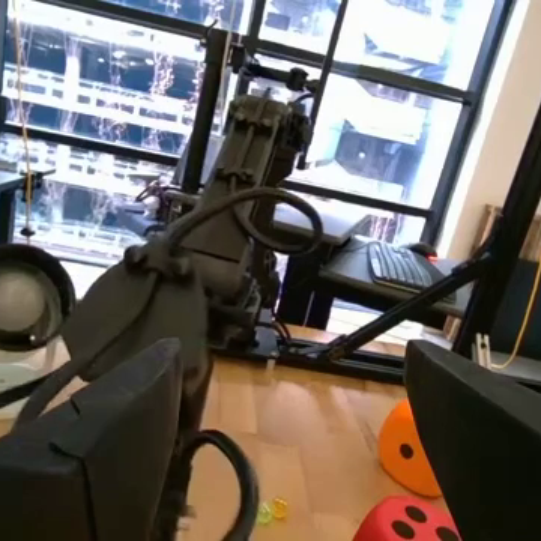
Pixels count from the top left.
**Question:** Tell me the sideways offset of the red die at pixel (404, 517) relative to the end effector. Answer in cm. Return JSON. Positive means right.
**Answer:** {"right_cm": 11.4}

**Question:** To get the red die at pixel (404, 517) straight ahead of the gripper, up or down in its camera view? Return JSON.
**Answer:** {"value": "down"}

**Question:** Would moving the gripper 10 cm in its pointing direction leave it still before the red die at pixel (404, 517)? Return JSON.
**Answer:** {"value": true}

